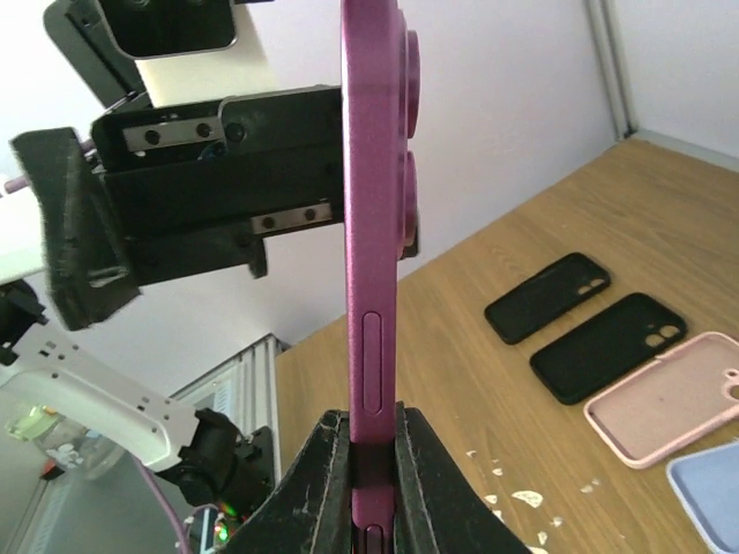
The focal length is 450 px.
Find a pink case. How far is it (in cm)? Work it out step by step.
Position in the image: (658, 410)
Edge pixels: (652, 363), (696, 439)
Size in pixels = sqrt((696 - 652)^2 + (439 - 363)^2) = 88 px
True size: about 8.0 cm
Distance = focal length * true size / size in pixels = 450 * 8.0 / 88 = 40.9 cm
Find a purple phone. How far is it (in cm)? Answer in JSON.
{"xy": [381, 58], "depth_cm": 6.1}
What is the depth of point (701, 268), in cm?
49.5
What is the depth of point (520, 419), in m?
0.480
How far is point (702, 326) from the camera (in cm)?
45.0
